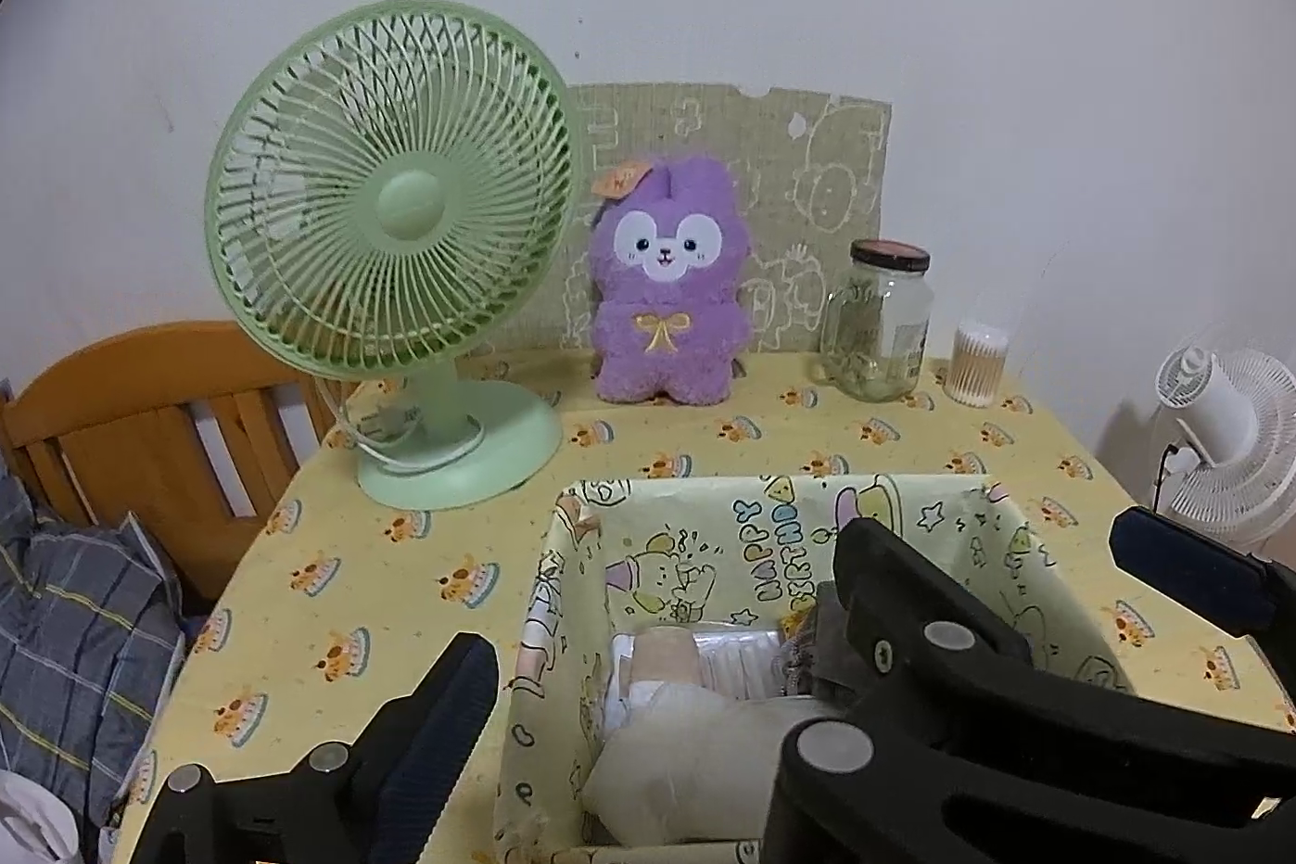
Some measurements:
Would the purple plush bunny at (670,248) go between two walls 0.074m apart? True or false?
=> false
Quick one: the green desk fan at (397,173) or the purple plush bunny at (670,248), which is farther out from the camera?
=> the purple plush bunny
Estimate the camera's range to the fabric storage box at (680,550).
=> 24.2cm
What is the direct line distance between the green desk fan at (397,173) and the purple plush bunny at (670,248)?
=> 26.4cm
